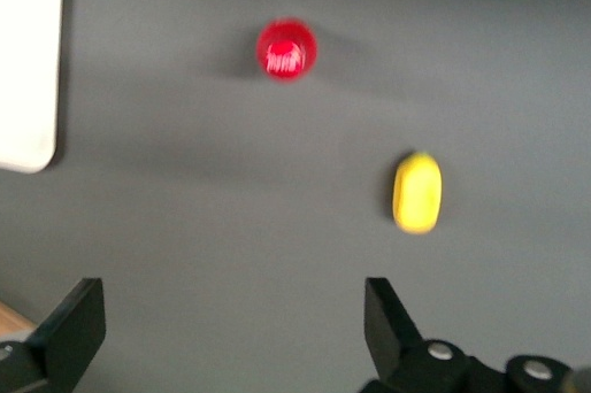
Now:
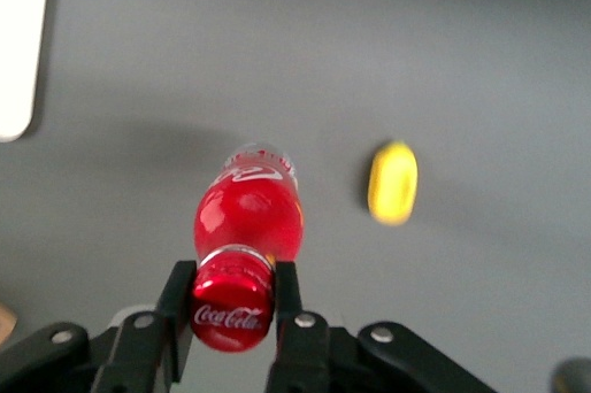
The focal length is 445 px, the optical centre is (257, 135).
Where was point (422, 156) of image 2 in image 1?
[445, 163]
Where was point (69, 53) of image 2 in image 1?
[87, 83]
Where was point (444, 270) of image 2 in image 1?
[473, 273]
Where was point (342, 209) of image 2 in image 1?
[366, 219]
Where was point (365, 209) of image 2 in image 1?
[390, 220]
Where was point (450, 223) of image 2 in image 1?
[476, 227]
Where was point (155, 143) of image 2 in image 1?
[178, 165]
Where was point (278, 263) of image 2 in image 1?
on the gripper
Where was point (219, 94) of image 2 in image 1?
[237, 114]
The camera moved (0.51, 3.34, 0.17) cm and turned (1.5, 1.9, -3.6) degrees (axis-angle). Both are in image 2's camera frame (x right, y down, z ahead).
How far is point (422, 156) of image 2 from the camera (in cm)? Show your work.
Match in image 1: (445, 163)
Lens distortion: small
Without the rotation = (445, 163) rotated by (-1.5, -1.9, 3.6) degrees = (426, 185)
Parallax in y = 185 − 156 = 29 px
Pixels from centre = 185 − 135 = 50 px
Depth = (focal length × move down − pixels from centre × move ahead) ÷ parallax = (445 × 3.34 − 50 × 0.17) ÷ 29 = (1486.3 − 8.5) ÷ 29 = 1477.8 ÷ 29 = 51.0 cm
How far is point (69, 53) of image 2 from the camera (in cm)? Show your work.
Match in image 1: (87, 83)
Lens distortion: small
Without the rotation = (87, 83) rotated by (-1.5, -1.9, 3.6) degrees = (74, 83)
Parallax in y = 83 − 53 = 30 px
Pixels from centre = 83 − 135 = -52 px
Depth = (focal length × move down − pixels from centre × move ahead) ÷ parallax = (445 × 3.34 − (-52) × 0.17) ÷ 30 = (1486.3 − (-8.84)) ÷ 30 = 1495.14 ÷ 30 = 49.8 cm
